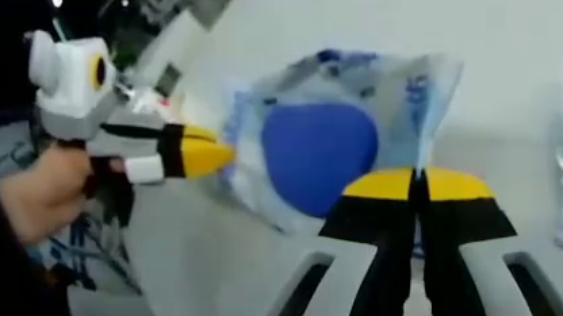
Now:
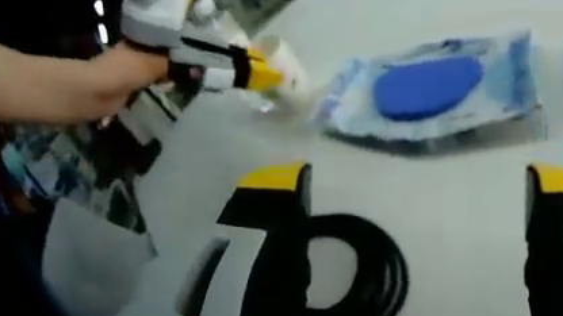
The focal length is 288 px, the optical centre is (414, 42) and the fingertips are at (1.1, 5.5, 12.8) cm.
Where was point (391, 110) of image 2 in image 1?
[283, 185]
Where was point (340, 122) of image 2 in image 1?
[242, 192]
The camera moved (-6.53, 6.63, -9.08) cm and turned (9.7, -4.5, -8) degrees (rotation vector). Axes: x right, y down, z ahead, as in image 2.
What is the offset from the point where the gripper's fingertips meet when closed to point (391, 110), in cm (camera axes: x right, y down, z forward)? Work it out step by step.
Match in image 1: (283, 185)
Lens distortion: too large to triangulate
Depth by eye ≈ 24.2 cm
Right of the camera = (x - centre x) * depth / focal length = (391 - 414) * 24.2 / 288 = -1.9 cm
Down from the camera = (y - centre y) * depth / focal length = (110 - 42) * 24.2 / 288 = 5.7 cm
From the fingertips = (right, down, depth) - fingertips = (-1.9, 5.7, 24.2) - (1.1, 5.5, 12.8) = (-3.0, 0.2, 11.4) cm
Is that point where the fingertips would close? no
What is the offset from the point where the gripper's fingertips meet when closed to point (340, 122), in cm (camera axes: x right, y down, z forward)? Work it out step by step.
Match in image 1: (242, 192)
Lens distortion: too large to triangulate
Depth by eye ≈ 25.8 cm
Right of the camera ≈ -7.0 cm
Down from the camera ≈ 7.5 cm
From the fingertips = (right, down, depth) - fingertips = (-7.0, 7.5, 25.8) - (1.1, 5.5, 12.8) = (-8.1, 2.0, 13.0) cm
Is that point where the fingertips would close? no
